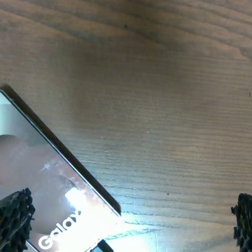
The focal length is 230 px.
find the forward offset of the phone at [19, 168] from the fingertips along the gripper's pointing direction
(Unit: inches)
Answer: I'd say 3.7 in.
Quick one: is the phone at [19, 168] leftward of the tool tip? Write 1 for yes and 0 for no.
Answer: 1
